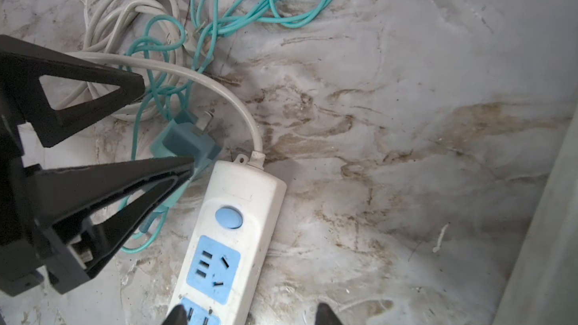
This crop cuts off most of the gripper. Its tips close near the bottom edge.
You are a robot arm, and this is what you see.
Input: Forward distance along the gripper's axis, fingertips to the long power strip located at x=244, y=195? Tell me briefly.
Output: Around 93 millimeters forward.
Input: Which way is the long power strip located at x=244, y=195 from the fingertips, left or right, and how far? Tell me briefly.
Output: Maybe 5 millimeters left.
